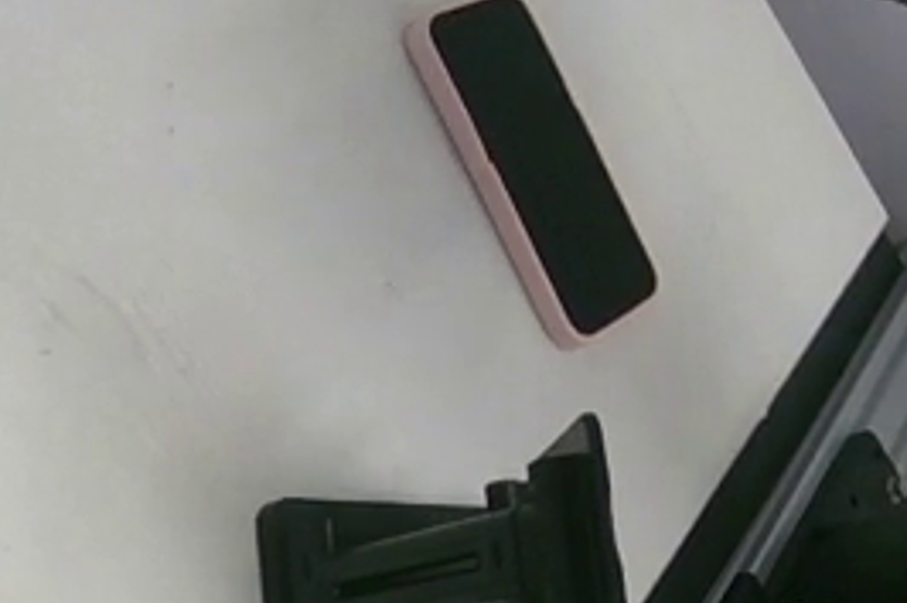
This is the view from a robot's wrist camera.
Q: What is the longest measurement of the phone located at [485, 69]? Answer in millimetres. A rough figure will do. Tell me briefly.
A: Best guess, 143 mm.
Q: what depth is the phone located at [485, 69] at
Answer in millimetres. A rough figure will do. Answer in a sentence.
A: Its depth is about 551 mm.
